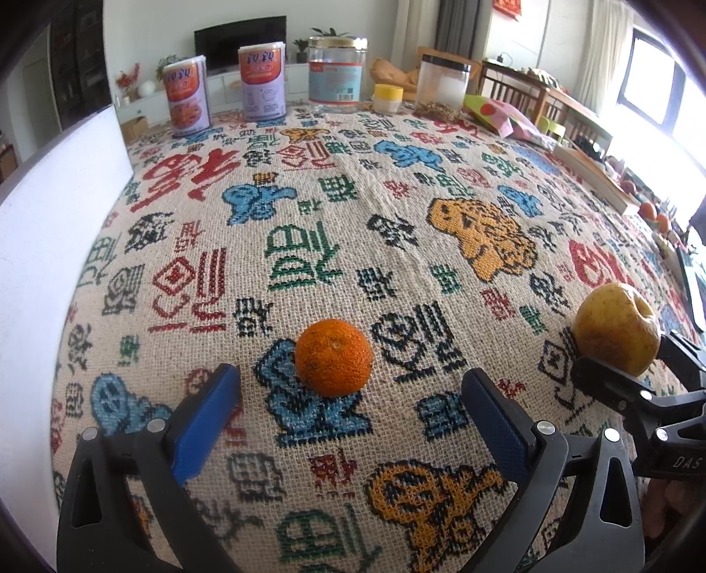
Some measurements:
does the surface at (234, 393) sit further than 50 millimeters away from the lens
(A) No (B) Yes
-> B
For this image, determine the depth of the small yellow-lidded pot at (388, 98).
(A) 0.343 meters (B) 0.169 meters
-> A
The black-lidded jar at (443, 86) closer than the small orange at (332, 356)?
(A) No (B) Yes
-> A
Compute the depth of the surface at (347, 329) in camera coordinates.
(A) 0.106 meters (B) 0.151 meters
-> A
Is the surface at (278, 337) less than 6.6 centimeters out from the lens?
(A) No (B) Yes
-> A
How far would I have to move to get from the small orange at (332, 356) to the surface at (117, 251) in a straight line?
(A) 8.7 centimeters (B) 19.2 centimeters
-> B
